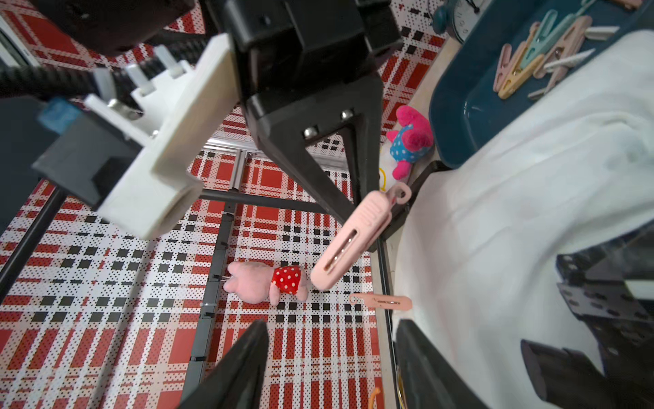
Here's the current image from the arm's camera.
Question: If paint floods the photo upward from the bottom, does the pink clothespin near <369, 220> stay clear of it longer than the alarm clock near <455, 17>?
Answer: no

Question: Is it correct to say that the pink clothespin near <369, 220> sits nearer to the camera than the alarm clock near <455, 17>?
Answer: yes

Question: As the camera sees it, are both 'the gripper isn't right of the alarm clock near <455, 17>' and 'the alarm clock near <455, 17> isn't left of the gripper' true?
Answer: yes

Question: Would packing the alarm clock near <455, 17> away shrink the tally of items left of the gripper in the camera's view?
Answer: no

